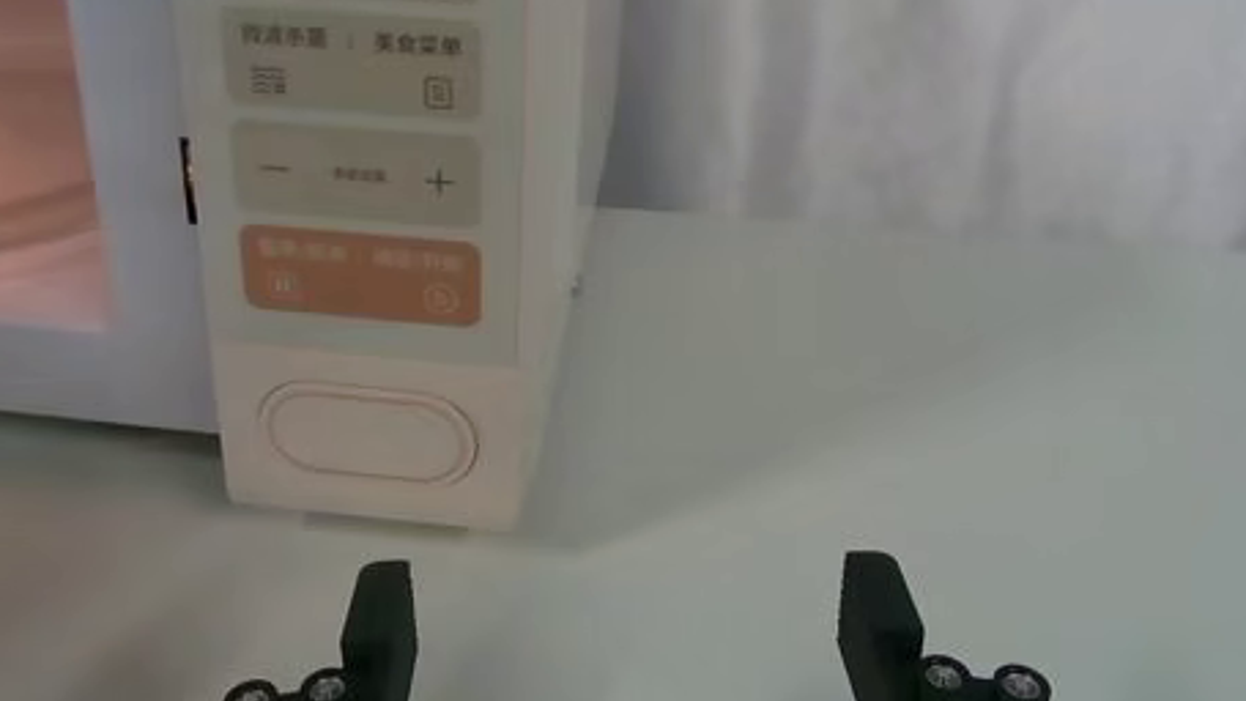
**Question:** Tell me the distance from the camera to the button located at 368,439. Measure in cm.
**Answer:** about 28.0 cm

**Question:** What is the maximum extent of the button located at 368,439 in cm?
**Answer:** about 5.8 cm

